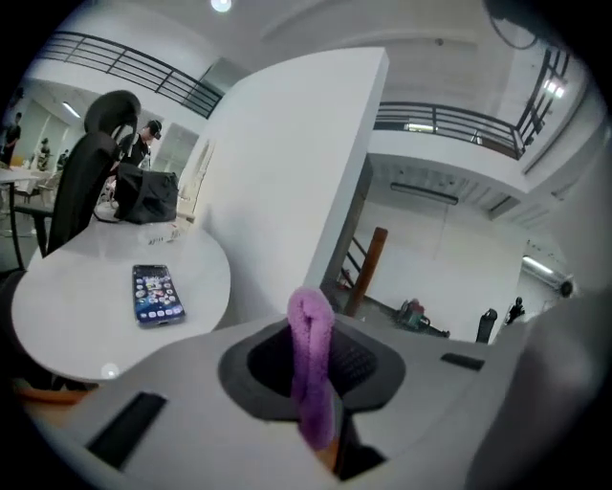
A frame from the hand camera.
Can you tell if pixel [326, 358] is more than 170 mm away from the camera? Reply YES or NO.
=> NO.
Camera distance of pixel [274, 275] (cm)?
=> Estimated at 43.2 cm.
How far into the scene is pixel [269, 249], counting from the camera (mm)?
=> Close to 459 mm.
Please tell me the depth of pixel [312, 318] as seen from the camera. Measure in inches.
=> It's about 3.5 in away.
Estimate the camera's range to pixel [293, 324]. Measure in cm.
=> That's 9.0 cm.
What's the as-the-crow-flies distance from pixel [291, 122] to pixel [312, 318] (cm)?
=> They're about 72.1 cm apart.
